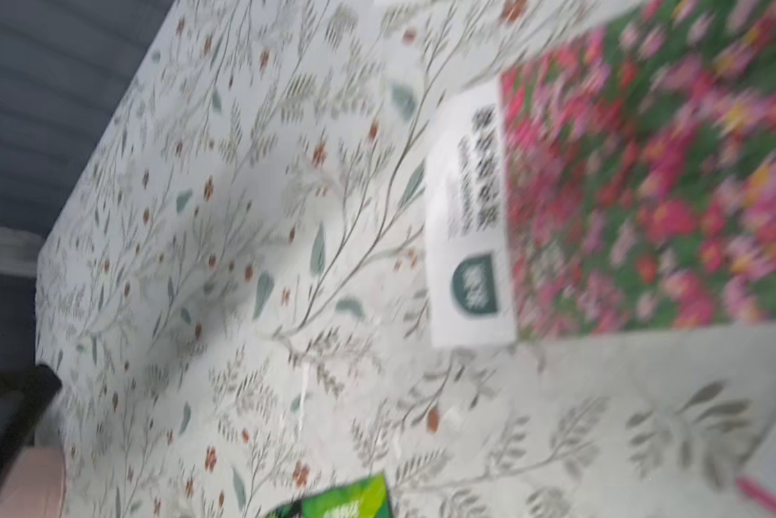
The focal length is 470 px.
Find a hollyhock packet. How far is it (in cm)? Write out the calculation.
Location: (686, 173)
Opposite edges: (631, 10), (751, 322)
Span in pixels = sqrt((751 - 631)^2 + (322 - 10)^2) = 334 px
True span ≈ 11.8 cm
Distance from the camera = focal length * true span / span in pixels = 470 * 11.8 / 334 = 16.6 cm
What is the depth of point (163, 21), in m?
0.526
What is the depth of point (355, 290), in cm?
26.5
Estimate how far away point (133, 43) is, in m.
0.557
